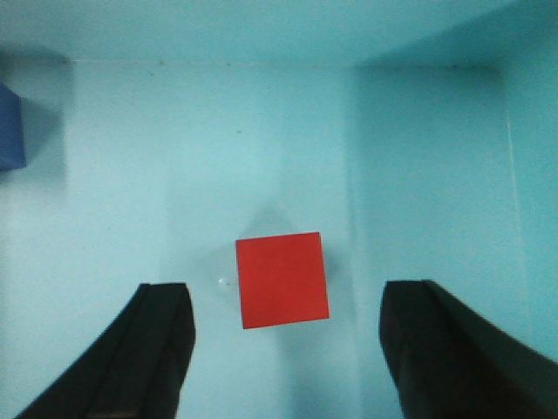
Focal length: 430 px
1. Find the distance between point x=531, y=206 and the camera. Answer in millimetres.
Point x=531, y=206 sits about 229 millimetres away.
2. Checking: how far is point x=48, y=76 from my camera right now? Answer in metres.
About 0.21 metres.
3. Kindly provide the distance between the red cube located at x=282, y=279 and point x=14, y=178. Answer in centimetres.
About 14 centimetres apart.
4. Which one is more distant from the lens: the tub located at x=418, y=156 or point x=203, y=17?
The tub located at x=418, y=156 is deeper.
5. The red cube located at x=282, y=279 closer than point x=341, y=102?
yes
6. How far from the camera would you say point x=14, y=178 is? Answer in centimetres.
I'd estimate 20 centimetres.
